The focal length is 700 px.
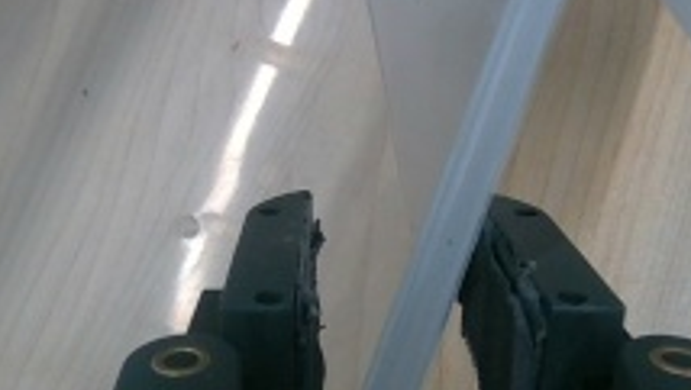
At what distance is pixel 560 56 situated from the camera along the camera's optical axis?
0.606 feet

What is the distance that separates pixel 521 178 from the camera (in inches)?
6.83

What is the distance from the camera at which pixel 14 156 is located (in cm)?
19.5

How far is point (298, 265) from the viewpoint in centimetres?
8.8

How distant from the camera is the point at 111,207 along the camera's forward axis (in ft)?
0.608

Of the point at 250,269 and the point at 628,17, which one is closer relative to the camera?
the point at 250,269

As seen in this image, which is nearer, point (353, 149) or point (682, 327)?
point (682, 327)

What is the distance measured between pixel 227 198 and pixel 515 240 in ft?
0.341

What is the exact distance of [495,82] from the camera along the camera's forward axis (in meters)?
0.079

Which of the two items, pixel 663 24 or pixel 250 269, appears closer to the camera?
pixel 250 269

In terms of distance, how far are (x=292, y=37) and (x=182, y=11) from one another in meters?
0.034

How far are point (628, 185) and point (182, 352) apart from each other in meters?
0.128

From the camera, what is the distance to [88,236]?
0.183 m

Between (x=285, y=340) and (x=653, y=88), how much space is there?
13.7 cm

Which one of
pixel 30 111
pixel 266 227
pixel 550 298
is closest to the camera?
pixel 550 298

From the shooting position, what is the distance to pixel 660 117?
0.175 meters

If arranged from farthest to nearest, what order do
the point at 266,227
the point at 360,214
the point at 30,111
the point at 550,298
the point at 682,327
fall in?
the point at 30,111
the point at 360,214
the point at 682,327
the point at 266,227
the point at 550,298

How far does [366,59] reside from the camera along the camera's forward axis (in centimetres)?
19.1

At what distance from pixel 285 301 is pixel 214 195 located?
4.20 inches

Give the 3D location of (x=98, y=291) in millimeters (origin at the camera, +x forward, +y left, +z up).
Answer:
(177, 63, -25)

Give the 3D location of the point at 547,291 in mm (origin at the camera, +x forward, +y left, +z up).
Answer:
(80, -23, -11)

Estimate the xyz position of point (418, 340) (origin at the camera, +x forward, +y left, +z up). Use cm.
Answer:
(8.2, -0.9, -1.7)

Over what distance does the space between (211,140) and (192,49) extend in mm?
29
